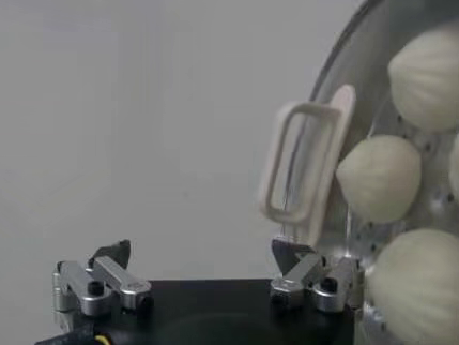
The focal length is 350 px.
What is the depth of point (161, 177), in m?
0.59
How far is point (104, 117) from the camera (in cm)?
58.0
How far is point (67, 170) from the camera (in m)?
0.58
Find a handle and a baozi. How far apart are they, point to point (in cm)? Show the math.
Handle: pixel (305, 161), depth ≈ 37.2 cm
Baozi: pixel (379, 177), depth ≈ 28.5 cm
Gap across the image ≈ 3.3 cm
Depth gap = 37.2 − 28.5 = 8.7 cm
Distance = √(gap across the image² + depth gap²) = √(3.3² + 8.7²) = 9.3 cm
